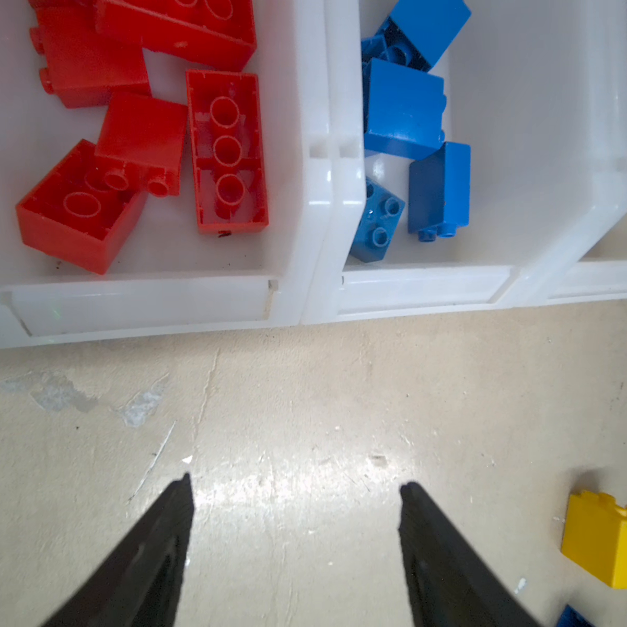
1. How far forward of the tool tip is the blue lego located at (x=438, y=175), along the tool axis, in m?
approx. 0.128 m
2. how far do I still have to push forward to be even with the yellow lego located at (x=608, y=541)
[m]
approx. 0.070 m
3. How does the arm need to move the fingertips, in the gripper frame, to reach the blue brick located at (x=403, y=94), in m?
right by 0.051 m / up by 0.096 m / forward by 0.123 m
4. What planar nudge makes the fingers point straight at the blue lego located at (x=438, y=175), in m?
right by 0.074 m / up by 0.062 m
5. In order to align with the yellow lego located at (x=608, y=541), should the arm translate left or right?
right
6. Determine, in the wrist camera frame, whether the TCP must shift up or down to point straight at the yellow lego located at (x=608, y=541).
down
